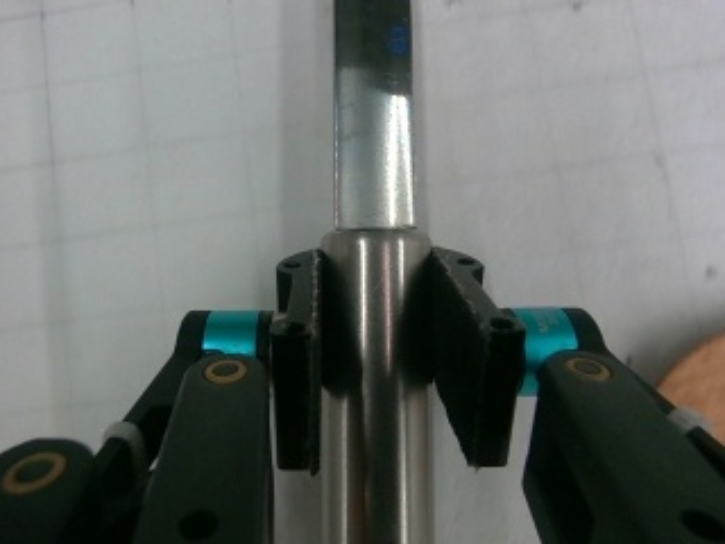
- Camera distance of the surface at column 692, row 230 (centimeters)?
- ~11.6 cm
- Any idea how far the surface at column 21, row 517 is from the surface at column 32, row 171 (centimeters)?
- ~10.0 cm
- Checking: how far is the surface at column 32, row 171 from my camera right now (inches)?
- ~4.5 in
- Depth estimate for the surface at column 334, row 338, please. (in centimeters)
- ~8.8 cm
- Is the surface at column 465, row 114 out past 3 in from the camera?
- Yes
